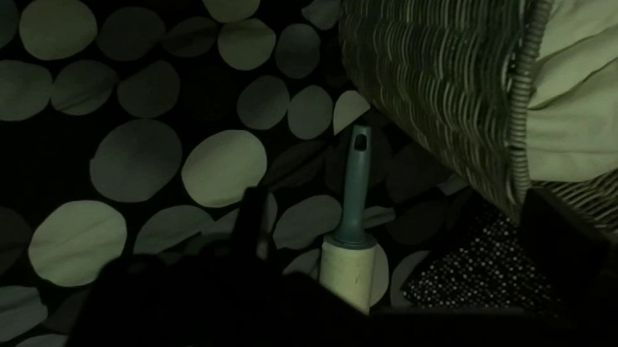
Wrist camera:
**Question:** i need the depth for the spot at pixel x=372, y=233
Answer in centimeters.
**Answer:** The depth is 57.0 centimetres.

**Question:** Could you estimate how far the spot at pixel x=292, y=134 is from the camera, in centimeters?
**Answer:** Roughly 49.2 centimetres from the viewpoint.

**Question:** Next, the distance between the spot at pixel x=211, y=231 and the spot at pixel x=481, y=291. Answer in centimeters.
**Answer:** Around 31.9 centimetres, point to point.

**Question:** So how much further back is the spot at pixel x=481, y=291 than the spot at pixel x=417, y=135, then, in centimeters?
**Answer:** Just about 17.2 centimetres.

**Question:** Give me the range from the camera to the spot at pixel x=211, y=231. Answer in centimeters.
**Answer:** Roughly 50.0 centimetres from the viewpoint.

